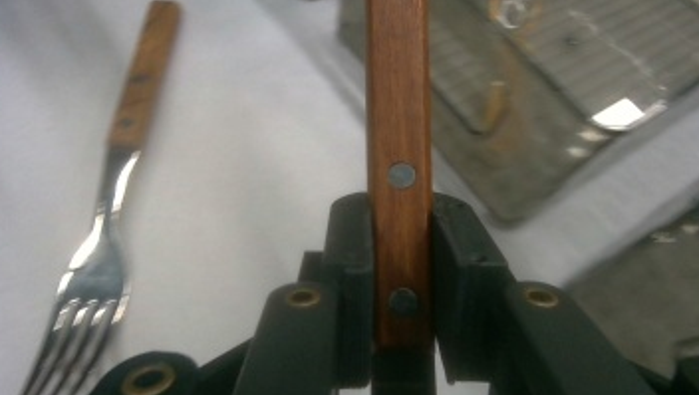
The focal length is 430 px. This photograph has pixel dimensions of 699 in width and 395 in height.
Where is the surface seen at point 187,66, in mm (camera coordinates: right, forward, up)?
(-84, 226, 68)

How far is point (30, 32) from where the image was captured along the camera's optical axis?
0.736 feet

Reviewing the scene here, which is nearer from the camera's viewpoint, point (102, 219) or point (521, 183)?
point (102, 219)

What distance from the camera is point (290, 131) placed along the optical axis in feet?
0.699

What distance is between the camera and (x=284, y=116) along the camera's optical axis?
21.7 centimetres

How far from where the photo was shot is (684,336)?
182 millimetres

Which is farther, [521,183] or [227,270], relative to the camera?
[521,183]

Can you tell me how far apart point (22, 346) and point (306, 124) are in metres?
0.144

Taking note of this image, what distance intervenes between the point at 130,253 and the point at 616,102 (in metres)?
0.266

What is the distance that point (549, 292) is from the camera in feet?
0.224

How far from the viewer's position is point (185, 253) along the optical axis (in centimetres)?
17.8

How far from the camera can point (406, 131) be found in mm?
87

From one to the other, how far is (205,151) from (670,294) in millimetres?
222

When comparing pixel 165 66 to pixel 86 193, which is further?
pixel 165 66

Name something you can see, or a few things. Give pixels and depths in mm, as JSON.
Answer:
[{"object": "riveted handle", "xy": [398, 110], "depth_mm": 88}]

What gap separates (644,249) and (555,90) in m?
0.099

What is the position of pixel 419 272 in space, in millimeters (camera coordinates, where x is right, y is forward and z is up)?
(14, 84, -15)

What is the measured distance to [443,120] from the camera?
22.4cm
